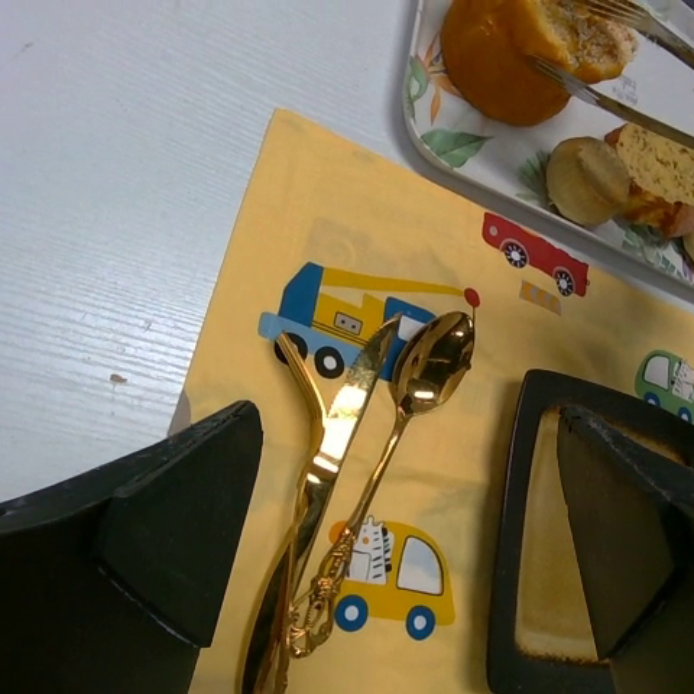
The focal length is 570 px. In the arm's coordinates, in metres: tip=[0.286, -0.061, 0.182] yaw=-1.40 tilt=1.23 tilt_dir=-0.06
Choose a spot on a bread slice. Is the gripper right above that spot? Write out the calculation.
Bread slice: pixel (670, 162)
Spot straight below the gripper: (239, 462)
Gap right in the picture ≈ 0.305 m
Gap up in the picture ≈ 0.250 m
Picture right, in the arm's axes = (cos(yaw), sin(yaw)) = (cos(-1.40), sin(-1.40)) = (0.170, -0.985)
Picture up, in the arm's axes = (-sin(yaw), cos(yaw)) = (0.985, 0.170)
Move = gap right * picture right + gap up * picture up = 0.305 * (0.170, -0.985) + 0.250 * (0.985, 0.170) = (0.298, -0.258) m
Goal = tip + move = (0.286, -0.061) + (0.298, -0.258) = (0.584, -0.319) m
Length of the move = sqrt(0.298^2 + (-0.258)^2) = 0.394 m
Lined up (within 0.02 m)? 0.394 >= 0.02, so no
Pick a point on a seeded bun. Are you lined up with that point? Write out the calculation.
Seeded bun: pixel (503, 51)
Spot straight below the gripper: (239, 462)
Gap right in the picture ≈ 0.130 m
Gap up in the picture ≈ 0.270 m
Picture right, in the arm's axes = (cos(yaw), sin(yaw)) = (cos(-1.40), sin(-1.40)) = (0.170, -0.985)
Picture up, in the arm's axes = (-sin(yaw), cos(yaw)) = (0.985, 0.170)
Move = gap right * picture right + gap up * picture up = 0.130 * (0.170, -0.985) + 0.270 * (0.985, 0.170) = (0.288, -0.082) m
Goal = tip + move = (0.286, -0.061) + (0.288, -0.082) = (0.574, -0.143) m
Length of the move = sqrt(0.288^2 + (-0.082)^2) = 0.299 m
Lined up (within 0.02 m)? 0.299 >= 0.02, so no
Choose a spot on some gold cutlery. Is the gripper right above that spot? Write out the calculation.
Gold cutlery: pixel (427, 362)
Spot straight below the gripper: (239, 462)
Gap right in the picture ≈ 0.094 m
Gap up in the picture ≈ 0.060 m
Picture right, in the arm's axes = (cos(yaw), sin(yaw)) = (cos(-1.40), sin(-1.40)) = (0.170, -0.985)
Picture up, in the arm's axes = (-sin(yaw), cos(yaw)) = (0.985, 0.170)
Move = gap right * picture right + gap up * picture up = 0.094 * (0.170, -0.985) + 0.060 * (0.985, 0.170) = (0.075, -0.082) m
Goal = tip + move = (0.286, -0.061) + (0.075, -0.082) = (0.361, -0.143) m
Length of the move = sqrt(0.075^2 + (-0.082)^2) = 0.111 m
Lined up (within 0.02 m)? 0.111 >= 0.02, so no
